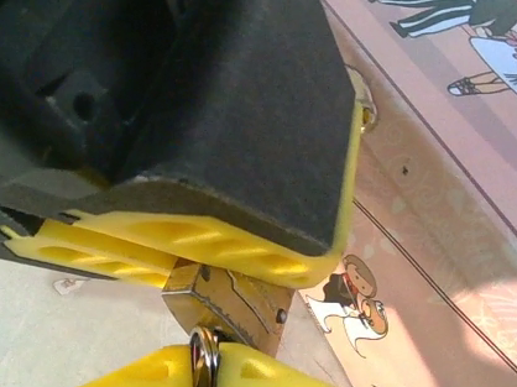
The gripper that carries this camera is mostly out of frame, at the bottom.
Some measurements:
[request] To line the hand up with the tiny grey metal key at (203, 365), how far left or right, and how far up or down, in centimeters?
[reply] left: 0, up: 1
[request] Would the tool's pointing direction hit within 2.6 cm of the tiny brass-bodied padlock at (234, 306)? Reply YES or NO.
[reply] YES.
